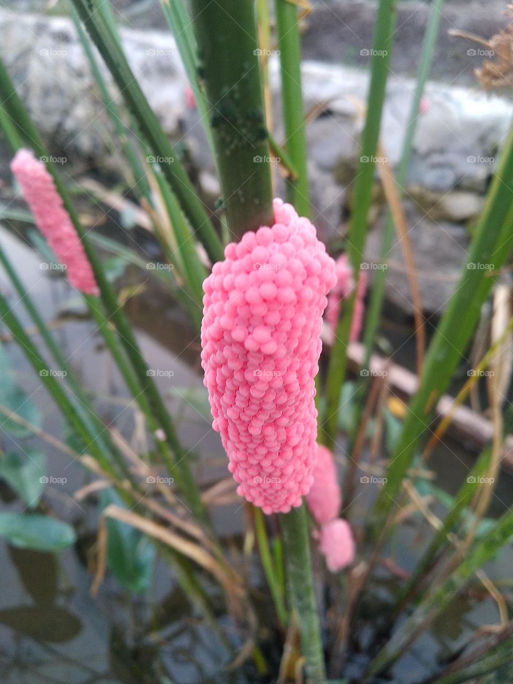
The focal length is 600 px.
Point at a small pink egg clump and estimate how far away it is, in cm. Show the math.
Location: (266, 356)
Edge pixels: (264, 512), (275, 200)
Apparent size = √((275 - 264)² + (512 - 200)²) = 312 px
Actual size ≈ 5.4 cm
Distance from the camera = focal length · actual size / apparent size = 600 · 5.4 / 312 = 10.4 cm
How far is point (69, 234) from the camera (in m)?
0.166
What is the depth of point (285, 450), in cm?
11.5
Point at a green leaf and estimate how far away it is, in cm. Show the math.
Location: (127, 549)
Edge pixels: (105, 489), (142, 590)
Apparent size = √((142 - 105)² + (590 - 489)²) = 108 px
Actual size ≈ 4.1 cm
Distance from the camera = focal length · actual size / apparent size = 600 · 4.1 / 108 = 22.8 cm
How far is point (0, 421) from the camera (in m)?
0.244
